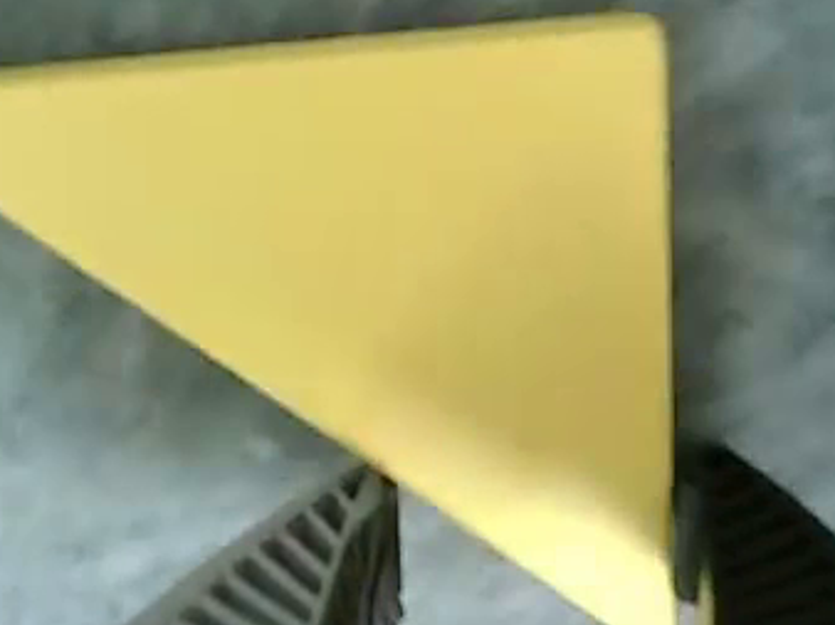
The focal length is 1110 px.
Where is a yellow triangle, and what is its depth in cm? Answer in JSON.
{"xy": [408, 230], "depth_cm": 10.0}
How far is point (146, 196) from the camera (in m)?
0.10
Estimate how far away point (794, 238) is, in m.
0.11
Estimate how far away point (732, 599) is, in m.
0.10
